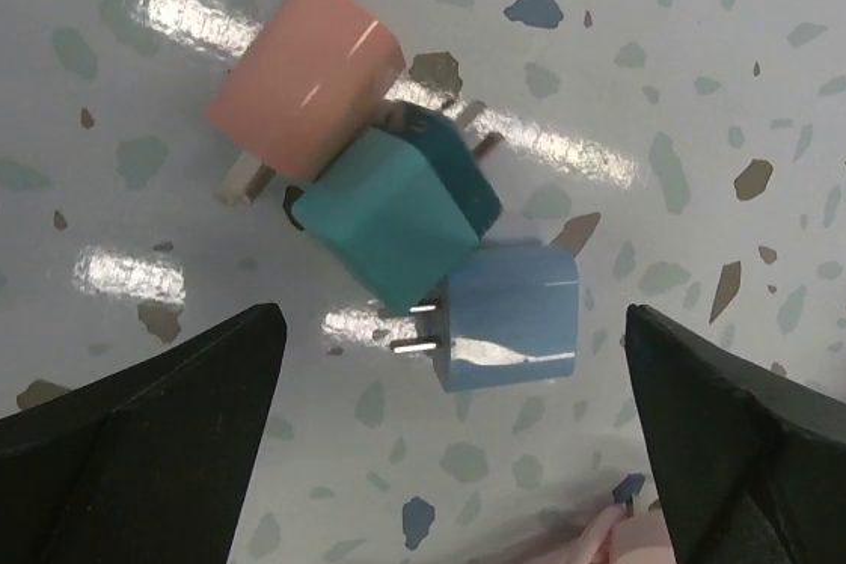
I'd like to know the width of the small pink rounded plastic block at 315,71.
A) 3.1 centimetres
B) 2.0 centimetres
A
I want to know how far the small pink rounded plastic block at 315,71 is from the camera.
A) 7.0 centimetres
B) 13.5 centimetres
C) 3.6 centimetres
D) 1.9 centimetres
B
